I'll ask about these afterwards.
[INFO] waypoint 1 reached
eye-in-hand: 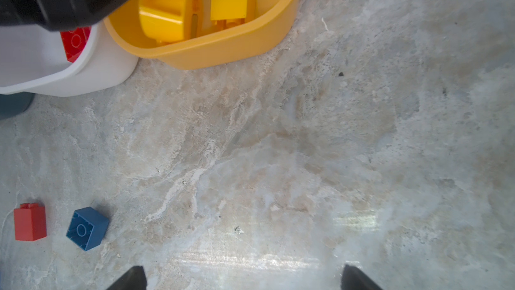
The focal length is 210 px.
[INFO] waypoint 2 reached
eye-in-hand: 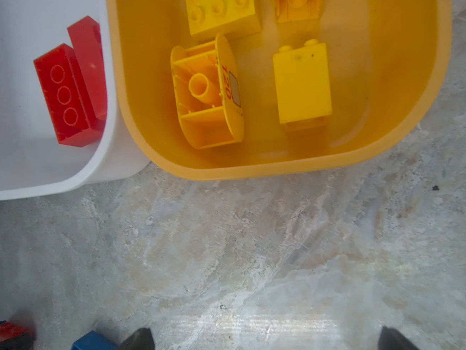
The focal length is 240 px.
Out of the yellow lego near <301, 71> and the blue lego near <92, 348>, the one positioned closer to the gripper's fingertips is the yellow lego.
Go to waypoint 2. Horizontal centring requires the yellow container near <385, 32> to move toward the left.
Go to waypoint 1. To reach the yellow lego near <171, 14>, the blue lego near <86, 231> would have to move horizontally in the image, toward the right.
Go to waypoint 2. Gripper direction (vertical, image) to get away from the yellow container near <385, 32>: down.
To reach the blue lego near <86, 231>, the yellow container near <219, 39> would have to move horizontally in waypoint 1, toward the left.
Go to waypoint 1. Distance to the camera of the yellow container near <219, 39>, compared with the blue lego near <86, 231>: closer.
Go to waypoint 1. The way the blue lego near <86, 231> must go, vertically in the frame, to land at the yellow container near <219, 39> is up.
